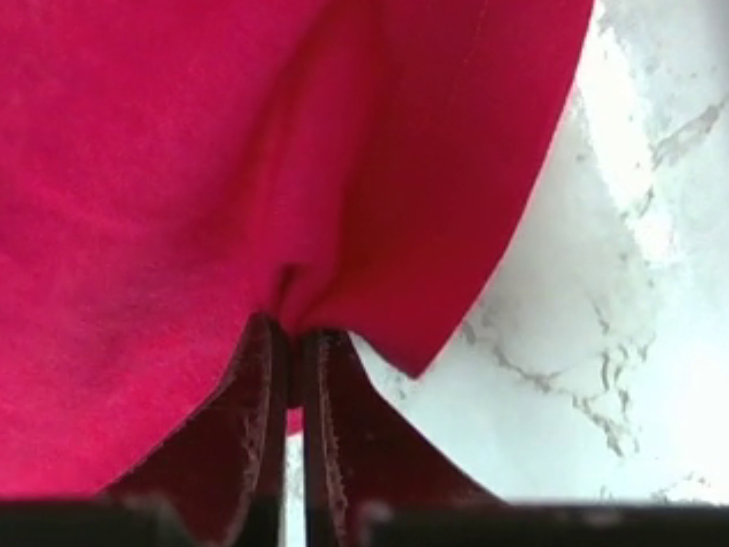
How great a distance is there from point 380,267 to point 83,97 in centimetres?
5.3

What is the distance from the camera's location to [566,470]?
0.165m

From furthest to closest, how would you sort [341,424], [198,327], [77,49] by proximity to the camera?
[198,327]
[77,49]
[341,424]

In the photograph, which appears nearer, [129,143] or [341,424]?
[341,424]

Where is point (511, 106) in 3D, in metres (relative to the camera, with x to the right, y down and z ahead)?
(0.021, -0.024, 0.130)

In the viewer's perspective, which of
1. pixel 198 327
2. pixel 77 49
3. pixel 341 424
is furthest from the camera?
pixel 198 327

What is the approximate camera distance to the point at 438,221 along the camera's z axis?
0.140 m

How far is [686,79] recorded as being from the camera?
127 millimetres

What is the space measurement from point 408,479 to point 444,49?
67 mm

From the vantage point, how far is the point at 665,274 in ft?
0.470

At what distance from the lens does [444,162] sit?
13.5 cm

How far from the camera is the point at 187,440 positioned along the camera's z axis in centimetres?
9.4

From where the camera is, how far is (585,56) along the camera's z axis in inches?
4.95

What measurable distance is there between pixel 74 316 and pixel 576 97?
0.295 feet

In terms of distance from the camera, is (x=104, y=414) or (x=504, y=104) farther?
(x=104, y=414)

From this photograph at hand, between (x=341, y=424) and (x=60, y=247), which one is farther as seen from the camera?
(x=60, y=247)

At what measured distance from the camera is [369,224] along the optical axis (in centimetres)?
14.0

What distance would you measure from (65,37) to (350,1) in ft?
0.139

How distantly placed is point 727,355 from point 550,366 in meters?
0.028

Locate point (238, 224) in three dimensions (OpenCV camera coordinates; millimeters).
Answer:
(-20, -8, 143)

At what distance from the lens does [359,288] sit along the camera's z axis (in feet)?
0.469

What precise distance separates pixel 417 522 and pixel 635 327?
121 millimetres

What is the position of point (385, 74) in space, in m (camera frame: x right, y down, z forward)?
(0.003, -0.029, 0.130)
